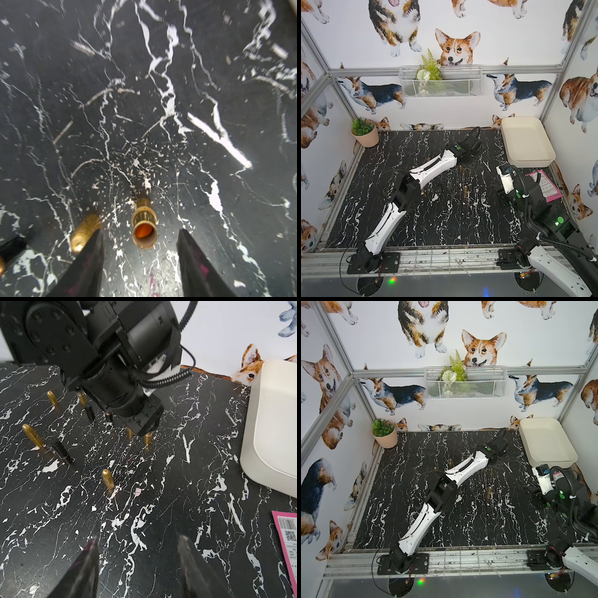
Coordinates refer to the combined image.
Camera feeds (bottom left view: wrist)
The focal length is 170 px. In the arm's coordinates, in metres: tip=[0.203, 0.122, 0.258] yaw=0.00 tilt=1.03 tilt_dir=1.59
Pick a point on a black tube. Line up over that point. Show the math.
Black tube: pixel (61, 452)
Spot straight below the gripper: (143, 558)
Error right in the picture ≈ -0.180 m
Error up in the picture ≈ 0.184 m
Picture right, in the arm's axes = (cos(yaw), sin(yaw)) = (cos(0.00), sin(0.00)) = (1.000, 0.000)
Picture up, in the arm's axes = (-sin(yaw), cos(yaw)) = (0.000, 1.000)
Move = error right * picture right + error up * picture up = -0.180 * (1.000, 0.000) + 0.184 * (0.000, 1.000) = (-0.180, 0.184) m
New position = tip + move = (0.203, 0.122) + (-0.180, 0.184) = (0.023, 0.306) m
Length of the move = sqrt((-0.180)^2 + 0.184^2) = 0.257 m
Already lined up (within 0.02 m)? 0.257 >= 0.02, so no
